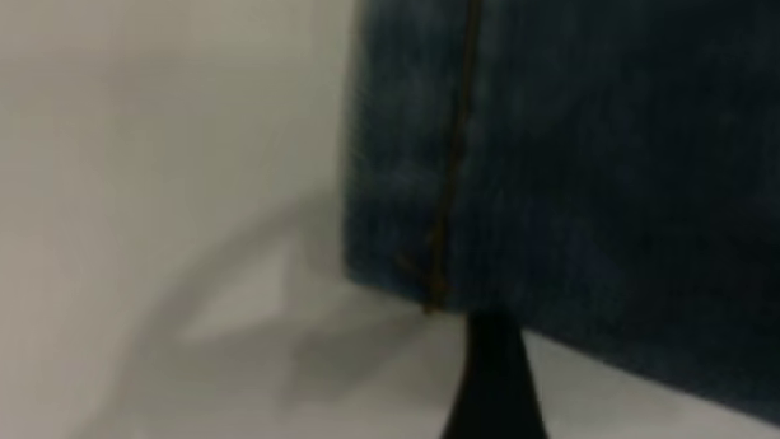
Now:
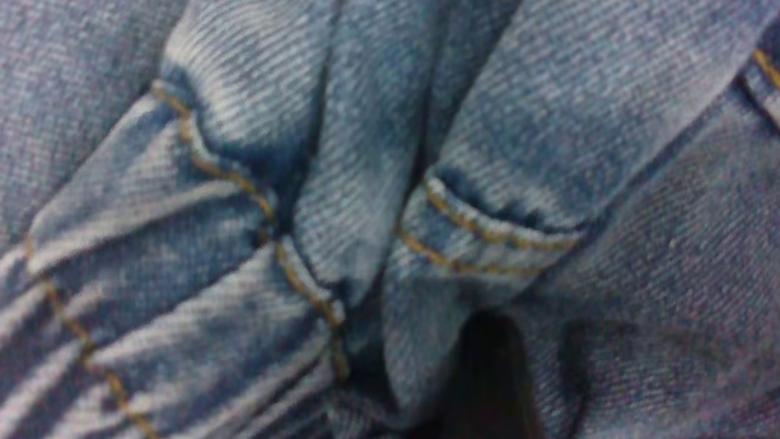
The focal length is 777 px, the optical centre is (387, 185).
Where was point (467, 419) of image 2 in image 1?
on the gripper
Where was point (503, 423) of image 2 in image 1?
on the gripper
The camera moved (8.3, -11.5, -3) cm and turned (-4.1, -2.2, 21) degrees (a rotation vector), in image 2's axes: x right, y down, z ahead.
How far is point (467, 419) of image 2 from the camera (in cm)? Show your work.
Match in image 1: it moves with the camera, so can't triangulate
Depth ≈ 9.3 cm
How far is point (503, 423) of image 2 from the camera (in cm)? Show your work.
Match in image 1: it moves with the camera, so can't triangulate
Depth ≈ 9.2 cm
